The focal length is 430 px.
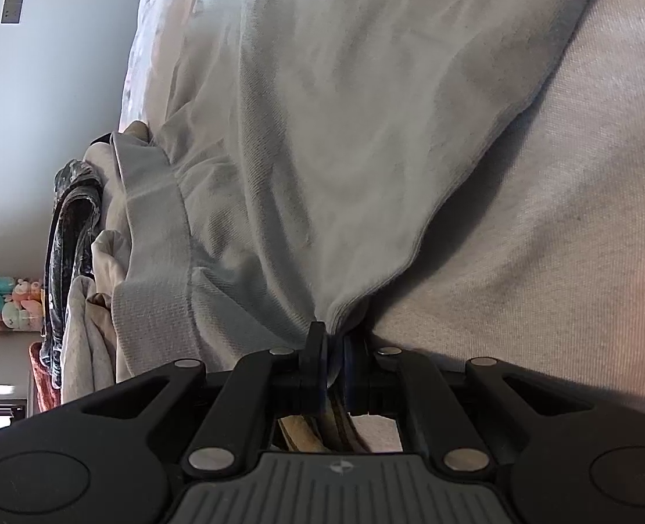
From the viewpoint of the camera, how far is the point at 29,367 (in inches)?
63.98

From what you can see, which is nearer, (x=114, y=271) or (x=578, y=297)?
(x=578, y=297)

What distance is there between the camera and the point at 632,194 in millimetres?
67

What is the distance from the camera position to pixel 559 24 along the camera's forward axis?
0.235 feet

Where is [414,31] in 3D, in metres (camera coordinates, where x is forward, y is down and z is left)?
(0.111, -0.066, -0.026)

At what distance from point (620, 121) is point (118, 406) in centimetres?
11.6

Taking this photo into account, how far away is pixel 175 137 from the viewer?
0.30 metres

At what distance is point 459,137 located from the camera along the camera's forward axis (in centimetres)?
9.6

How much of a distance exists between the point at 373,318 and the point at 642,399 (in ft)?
0.27

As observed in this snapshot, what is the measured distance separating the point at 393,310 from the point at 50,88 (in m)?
1.95

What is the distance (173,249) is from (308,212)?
0.09 m

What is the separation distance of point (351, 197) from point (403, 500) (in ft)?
0.32

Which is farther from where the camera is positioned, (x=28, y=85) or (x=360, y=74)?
(x=28, y=85)

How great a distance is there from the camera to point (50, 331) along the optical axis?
36.8 centimetres

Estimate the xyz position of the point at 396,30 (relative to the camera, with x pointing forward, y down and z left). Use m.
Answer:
(0.117, -0.070, -0.022)

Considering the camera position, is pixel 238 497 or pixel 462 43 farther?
pixel 462 43

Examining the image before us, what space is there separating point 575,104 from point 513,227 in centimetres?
3.1

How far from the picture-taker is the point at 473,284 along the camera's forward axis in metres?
0.10

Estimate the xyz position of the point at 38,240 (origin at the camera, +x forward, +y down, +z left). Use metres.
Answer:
(1.772, -0.077, 1.372)

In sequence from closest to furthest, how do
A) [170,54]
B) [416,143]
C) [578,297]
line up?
1. [578,297]
2. [416,143]
3. [170,54]

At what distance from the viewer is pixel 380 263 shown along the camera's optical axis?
0.12 m

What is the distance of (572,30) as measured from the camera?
71 millimetres

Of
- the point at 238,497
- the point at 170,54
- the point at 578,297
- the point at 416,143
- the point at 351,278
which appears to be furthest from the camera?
the point at 170,54
